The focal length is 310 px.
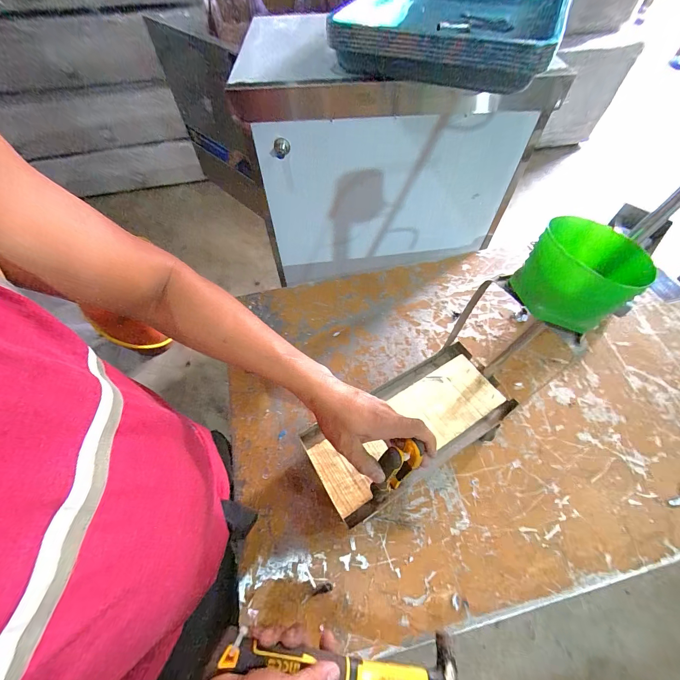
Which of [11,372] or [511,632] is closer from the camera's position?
[11,372]

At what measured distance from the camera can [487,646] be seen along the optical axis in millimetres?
1034

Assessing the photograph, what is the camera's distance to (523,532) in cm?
53.8

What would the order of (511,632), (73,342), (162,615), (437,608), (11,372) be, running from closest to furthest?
(11,372)
(73,342)
(162,615)
(437,608)
(511,632)

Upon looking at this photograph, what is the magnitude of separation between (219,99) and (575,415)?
1.479m

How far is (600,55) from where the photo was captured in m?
1.810

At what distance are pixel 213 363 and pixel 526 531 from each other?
1422 mm

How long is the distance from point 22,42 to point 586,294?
294.1cm

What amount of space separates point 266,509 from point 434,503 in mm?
306

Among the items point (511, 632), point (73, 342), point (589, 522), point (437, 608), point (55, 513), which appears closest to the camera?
point (55, 513)

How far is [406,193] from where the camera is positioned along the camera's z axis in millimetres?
804

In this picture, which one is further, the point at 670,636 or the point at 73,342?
the point at 670,636

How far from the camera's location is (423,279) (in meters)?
0.856

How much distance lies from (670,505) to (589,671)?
88.1 cm

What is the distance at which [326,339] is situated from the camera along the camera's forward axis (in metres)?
0.756

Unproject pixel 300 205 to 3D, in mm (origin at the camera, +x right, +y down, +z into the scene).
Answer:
(-107, -366, 846)

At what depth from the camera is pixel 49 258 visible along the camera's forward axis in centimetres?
24.2

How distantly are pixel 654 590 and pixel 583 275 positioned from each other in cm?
150.8

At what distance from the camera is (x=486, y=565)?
1.691ft

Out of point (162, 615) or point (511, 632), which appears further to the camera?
point (511, 632)

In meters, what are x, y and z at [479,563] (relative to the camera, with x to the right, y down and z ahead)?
(0.233, 0.373, 0.517)

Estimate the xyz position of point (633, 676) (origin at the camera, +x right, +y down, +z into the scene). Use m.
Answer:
(0.957, 1.098, 1.013)

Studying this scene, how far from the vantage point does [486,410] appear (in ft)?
1.860
